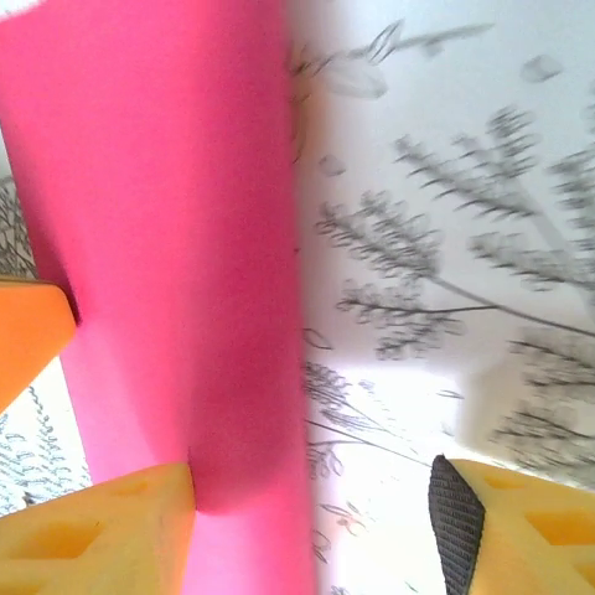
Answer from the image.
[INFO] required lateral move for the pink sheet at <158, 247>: Left.
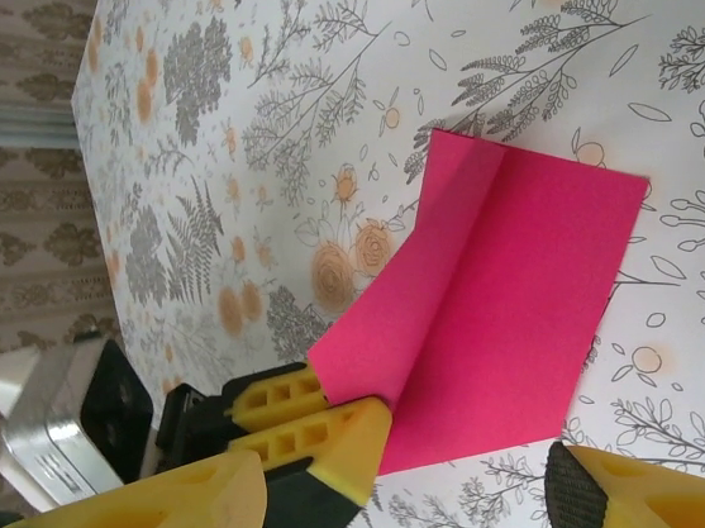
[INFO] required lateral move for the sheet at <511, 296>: Right.
